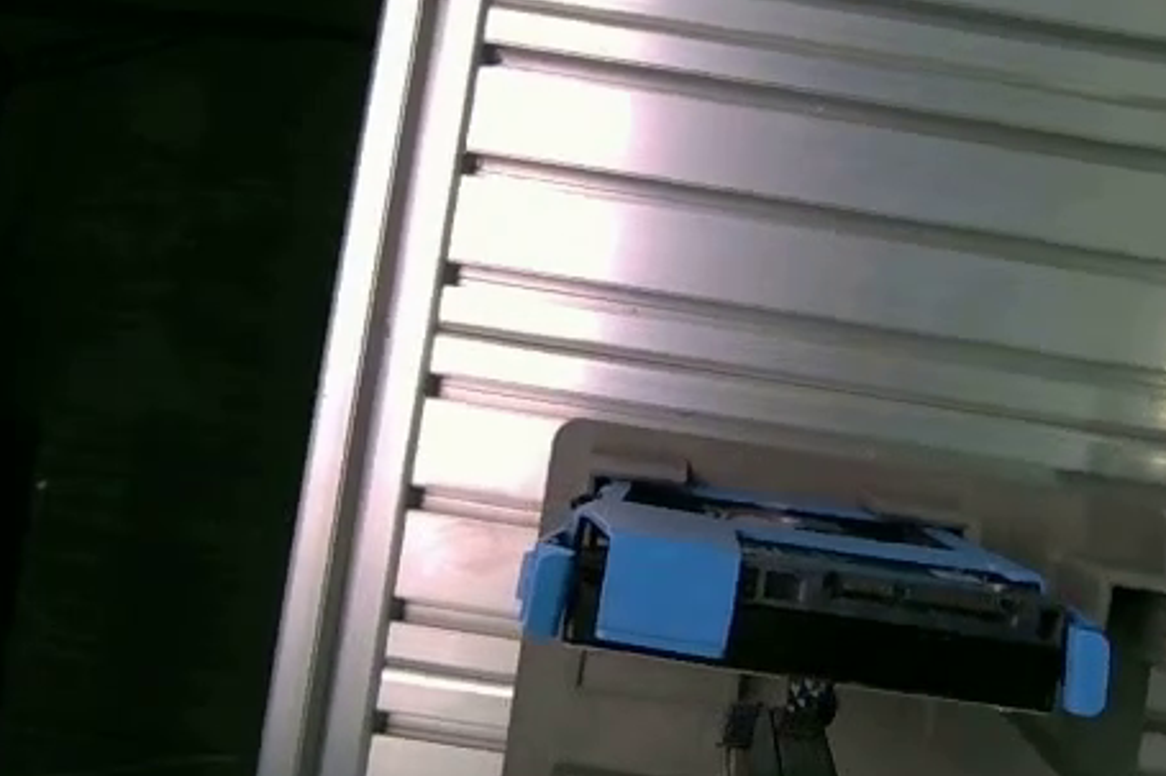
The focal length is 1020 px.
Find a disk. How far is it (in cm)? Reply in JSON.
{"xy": [803, 608], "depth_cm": 20.3}
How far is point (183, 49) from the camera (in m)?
1.193
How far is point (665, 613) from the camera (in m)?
0.198
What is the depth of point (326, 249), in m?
1.183
